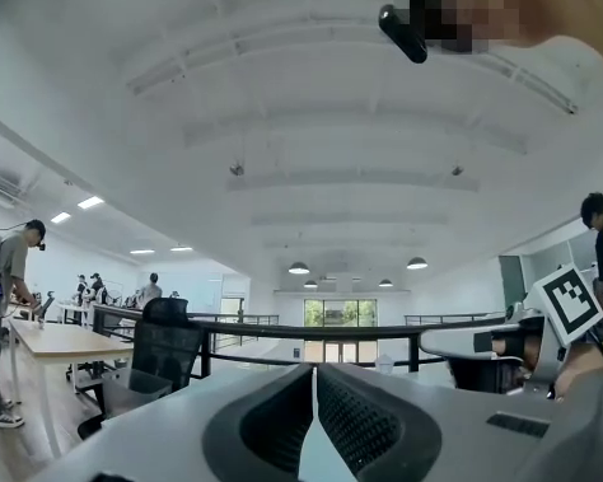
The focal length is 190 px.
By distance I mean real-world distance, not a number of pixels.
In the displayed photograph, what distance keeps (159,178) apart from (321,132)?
7.791 feet

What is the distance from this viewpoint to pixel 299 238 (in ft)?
19.455

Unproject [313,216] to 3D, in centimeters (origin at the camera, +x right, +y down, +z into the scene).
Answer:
(31.0, -63.3, 499.5)

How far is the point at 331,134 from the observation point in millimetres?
2755

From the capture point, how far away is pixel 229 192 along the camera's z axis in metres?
4.041

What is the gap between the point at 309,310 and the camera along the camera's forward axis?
7.137 m

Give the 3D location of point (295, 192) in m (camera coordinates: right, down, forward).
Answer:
(-0.126, -1.053, 4.168)

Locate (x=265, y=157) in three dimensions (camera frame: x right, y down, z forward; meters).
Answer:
(-0.625, -1.457, 3.235)

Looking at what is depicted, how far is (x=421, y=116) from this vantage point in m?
2.179

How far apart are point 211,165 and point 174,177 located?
0.869 m

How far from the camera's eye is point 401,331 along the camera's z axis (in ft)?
3.272

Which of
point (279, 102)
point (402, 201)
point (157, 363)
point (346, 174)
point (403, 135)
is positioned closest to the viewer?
point (157, 363)

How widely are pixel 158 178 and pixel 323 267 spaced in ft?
19.593

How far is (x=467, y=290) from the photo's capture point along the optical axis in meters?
3.971

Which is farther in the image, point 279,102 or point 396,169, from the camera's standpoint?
point 396,169

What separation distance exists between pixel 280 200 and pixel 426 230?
4.208 meters

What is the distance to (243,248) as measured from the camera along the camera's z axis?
494.1cm

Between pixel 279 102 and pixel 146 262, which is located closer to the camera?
pixel 279 102

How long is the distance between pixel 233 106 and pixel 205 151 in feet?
3.435

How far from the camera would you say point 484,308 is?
3279 mm

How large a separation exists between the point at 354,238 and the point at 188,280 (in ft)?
17.145

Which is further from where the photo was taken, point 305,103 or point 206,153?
point 206,153

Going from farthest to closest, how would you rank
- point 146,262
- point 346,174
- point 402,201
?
1. point 146,262
2. point 402,201
3. point 346,174
